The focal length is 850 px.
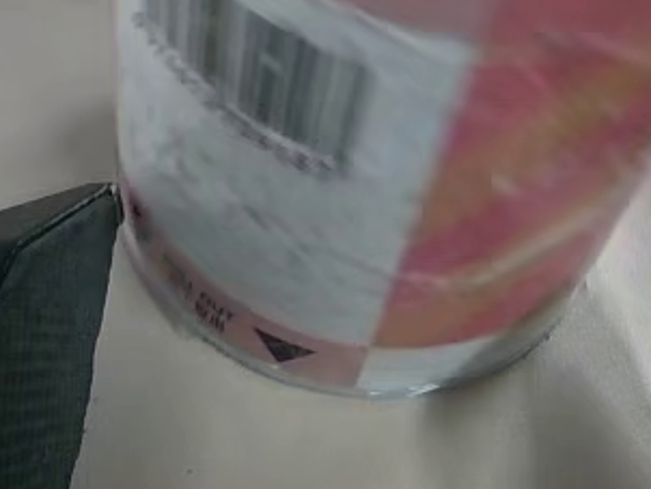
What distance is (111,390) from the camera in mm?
93

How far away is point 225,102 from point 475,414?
47mm

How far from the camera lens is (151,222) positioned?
9.4 cm

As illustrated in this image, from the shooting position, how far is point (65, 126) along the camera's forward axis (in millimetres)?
116

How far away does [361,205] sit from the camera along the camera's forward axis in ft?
0.239

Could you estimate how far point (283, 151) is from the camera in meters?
0.070

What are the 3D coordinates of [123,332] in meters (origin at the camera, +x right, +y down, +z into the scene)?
(-0.023, 0.010, 0.098)

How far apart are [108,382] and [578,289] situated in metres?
0.057

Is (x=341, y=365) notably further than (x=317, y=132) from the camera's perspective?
Yes

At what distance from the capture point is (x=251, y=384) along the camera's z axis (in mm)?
95

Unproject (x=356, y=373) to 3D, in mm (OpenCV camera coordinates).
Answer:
(4, 14, 95)

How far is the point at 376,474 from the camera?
3.53 inches

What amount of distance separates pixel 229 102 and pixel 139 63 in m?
0.013

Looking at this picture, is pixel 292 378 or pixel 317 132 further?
pixel 292 378

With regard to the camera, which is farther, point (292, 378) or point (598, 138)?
point (292, 378)

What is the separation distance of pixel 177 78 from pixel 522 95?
29mm

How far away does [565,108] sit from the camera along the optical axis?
64mm

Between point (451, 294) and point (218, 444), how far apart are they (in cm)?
2.8

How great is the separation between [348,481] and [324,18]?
0.164 ft

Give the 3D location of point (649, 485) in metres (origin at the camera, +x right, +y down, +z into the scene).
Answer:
(0.034, 0.025, 0.091)

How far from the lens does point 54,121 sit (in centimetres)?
11.6
